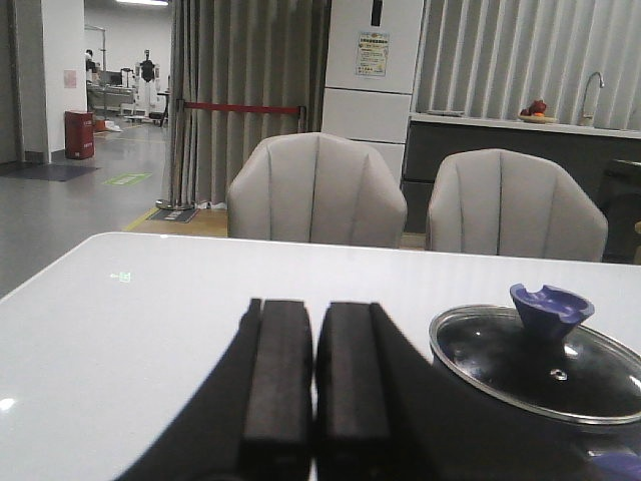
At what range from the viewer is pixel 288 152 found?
1.385 meters

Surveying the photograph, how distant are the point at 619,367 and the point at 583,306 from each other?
5.3 cm

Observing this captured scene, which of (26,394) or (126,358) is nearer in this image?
(26,394)

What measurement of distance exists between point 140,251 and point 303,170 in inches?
26.33

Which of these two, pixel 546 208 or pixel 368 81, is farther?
pixel 368 81

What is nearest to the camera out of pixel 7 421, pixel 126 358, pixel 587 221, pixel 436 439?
pixel 436 439

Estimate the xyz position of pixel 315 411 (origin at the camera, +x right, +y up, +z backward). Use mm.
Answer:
(-1, -39, -99)

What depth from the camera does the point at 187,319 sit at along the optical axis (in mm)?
591

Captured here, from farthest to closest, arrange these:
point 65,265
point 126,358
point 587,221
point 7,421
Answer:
point 587,221
point 65,265
point 126,358
point 7,421

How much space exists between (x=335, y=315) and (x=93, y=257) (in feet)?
2.443

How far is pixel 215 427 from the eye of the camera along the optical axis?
0.245 ft

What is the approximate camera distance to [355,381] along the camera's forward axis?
0.298 feet

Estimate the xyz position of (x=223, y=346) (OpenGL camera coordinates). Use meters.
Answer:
(-0.107, -0.140, -0.538)

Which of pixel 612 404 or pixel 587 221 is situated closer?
pixel 612 404

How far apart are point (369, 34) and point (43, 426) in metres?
3.037

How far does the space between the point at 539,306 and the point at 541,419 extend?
0.297ft

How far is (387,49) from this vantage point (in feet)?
10.165

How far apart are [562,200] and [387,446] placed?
142.3cm

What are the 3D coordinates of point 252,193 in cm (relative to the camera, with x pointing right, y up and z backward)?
(-18.3, 6.5, -130.5)

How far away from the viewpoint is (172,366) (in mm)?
492

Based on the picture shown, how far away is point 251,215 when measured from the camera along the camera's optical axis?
1.305 meters

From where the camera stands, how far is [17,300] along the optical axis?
60.0 cm

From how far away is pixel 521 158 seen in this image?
4.642 ft
